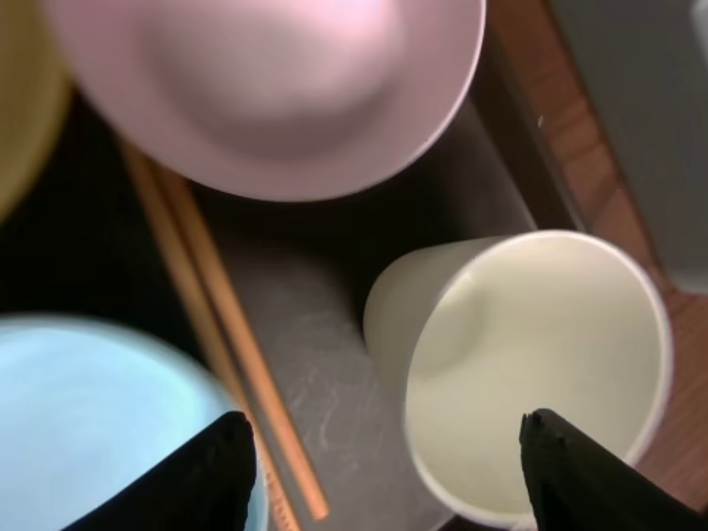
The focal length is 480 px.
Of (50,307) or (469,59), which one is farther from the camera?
(50,307)

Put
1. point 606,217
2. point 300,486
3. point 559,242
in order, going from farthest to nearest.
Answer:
point 606,217, point 300,486, point 559,242

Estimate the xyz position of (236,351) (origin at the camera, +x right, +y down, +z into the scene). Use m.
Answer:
(-0.044, 0.032, 0.182)

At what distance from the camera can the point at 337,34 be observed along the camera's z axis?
17.5 cm

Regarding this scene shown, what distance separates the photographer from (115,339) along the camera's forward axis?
16.9 centimetres

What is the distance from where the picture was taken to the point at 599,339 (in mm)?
139

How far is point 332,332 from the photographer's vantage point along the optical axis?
19.1 centimetres

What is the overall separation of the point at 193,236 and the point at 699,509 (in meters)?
0.288

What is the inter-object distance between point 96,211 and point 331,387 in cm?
10.6

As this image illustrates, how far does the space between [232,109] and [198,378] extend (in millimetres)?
98

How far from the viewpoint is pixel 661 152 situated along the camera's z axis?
0.616 feet

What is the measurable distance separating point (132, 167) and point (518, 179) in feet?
0.489

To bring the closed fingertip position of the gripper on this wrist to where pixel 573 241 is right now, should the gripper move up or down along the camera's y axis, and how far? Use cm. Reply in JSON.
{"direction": "up", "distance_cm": 4.0}

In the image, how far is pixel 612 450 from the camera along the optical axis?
126 millimetres

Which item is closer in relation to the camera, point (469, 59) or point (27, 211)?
point (469, 59)

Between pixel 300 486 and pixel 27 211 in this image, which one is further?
pixel 300 486

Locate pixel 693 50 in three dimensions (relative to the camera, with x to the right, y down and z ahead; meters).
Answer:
(0.116, -0.074, 0.155)

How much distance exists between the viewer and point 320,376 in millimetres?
192

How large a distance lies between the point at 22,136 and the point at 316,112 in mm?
95

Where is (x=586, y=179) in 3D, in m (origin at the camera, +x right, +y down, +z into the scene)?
(0.105, -0.039, 0.209)

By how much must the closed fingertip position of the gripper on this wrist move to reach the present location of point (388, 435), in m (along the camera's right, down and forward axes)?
(0.010, 0.038, 0.105)

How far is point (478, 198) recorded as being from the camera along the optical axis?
7.78 inches

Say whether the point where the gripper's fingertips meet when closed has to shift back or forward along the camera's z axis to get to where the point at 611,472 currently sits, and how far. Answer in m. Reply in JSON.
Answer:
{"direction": "back", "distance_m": 0.031}

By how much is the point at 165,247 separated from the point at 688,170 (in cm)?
20.2

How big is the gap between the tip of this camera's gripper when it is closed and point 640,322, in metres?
0.080

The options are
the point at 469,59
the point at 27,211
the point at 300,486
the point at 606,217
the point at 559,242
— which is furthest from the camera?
the point at 606,217

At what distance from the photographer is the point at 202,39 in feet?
0.543
